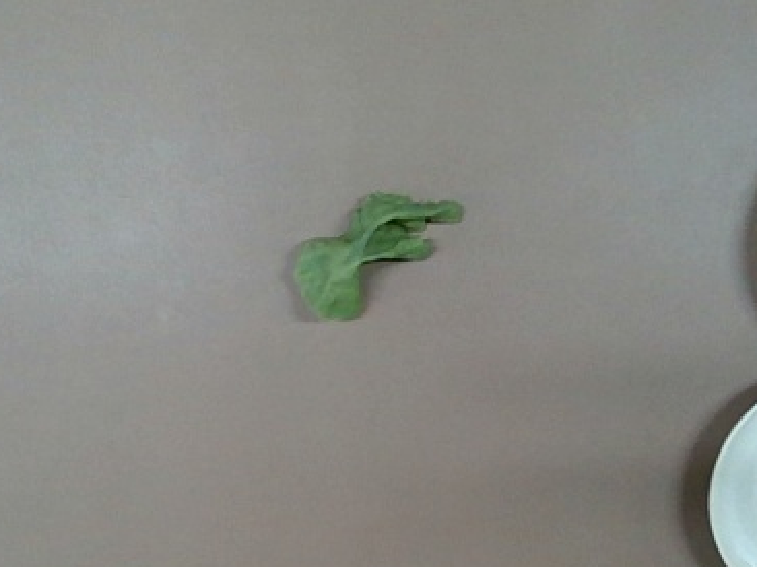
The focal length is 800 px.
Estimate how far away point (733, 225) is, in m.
0.601
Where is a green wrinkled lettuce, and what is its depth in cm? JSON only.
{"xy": [386, 225], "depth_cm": 58.8}
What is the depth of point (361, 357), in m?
0.625
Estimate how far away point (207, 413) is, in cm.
63.5
